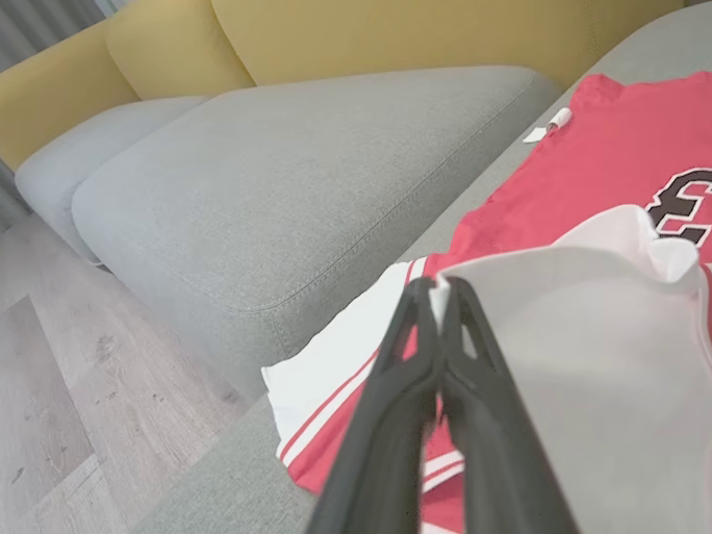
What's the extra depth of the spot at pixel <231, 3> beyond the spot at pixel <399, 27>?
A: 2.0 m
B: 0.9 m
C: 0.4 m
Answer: C
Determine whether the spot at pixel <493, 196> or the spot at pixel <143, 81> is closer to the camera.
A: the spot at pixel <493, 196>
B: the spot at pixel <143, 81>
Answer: A
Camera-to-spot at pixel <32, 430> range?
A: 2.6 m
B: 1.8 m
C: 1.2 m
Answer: C
